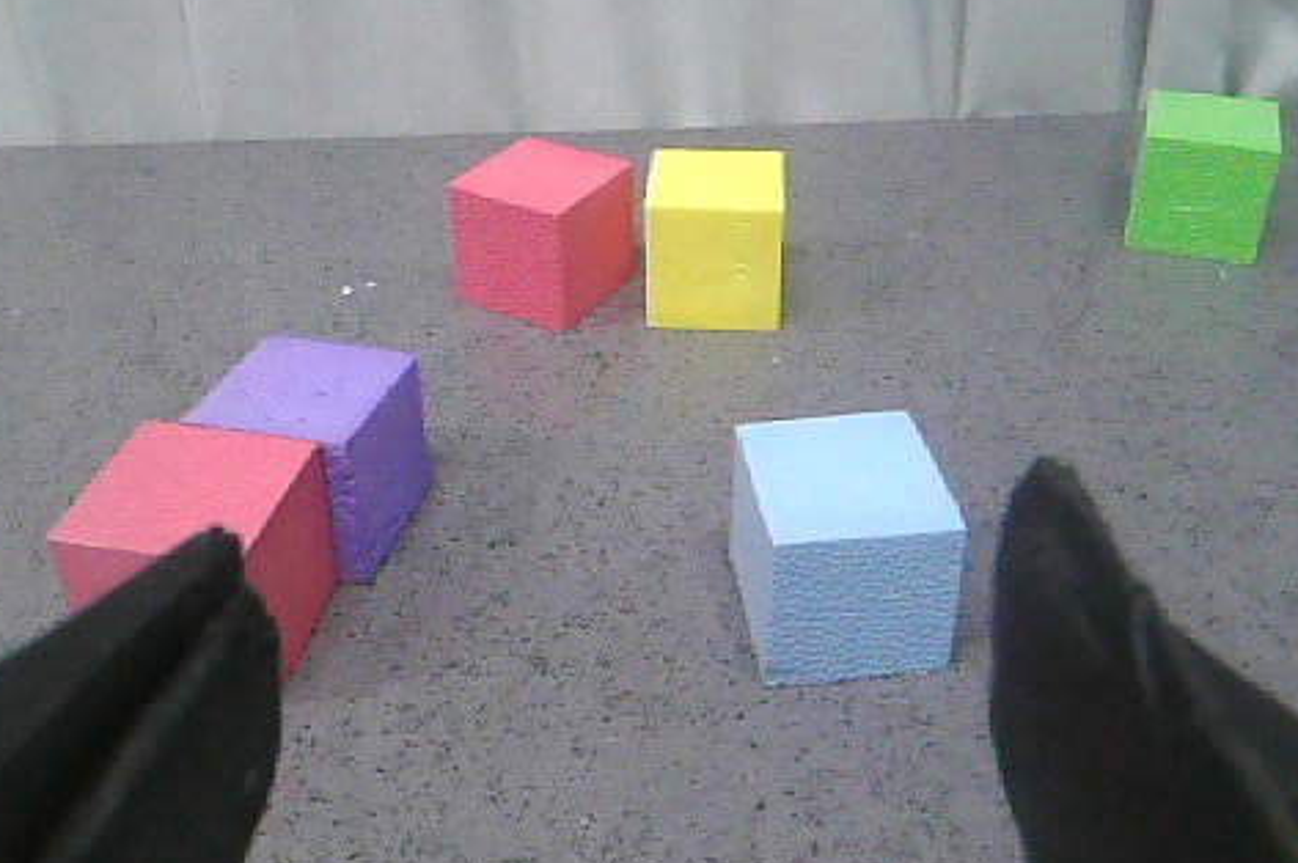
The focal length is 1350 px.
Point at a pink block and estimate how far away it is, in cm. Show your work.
Location: (177, 479)
Endpoints: (82, 492), (337, 570)
Size in pixels = √((337 - 82)² + (570 - 492)²) = 267 px
Actual size ≈ 8.5 cm
Depth = focal length × actual size / size in pixels = 1350 × 8.5 / 267 = 43.0 cm
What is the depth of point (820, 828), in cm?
38.0
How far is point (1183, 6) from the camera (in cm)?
77.9
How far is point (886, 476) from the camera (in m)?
0.419
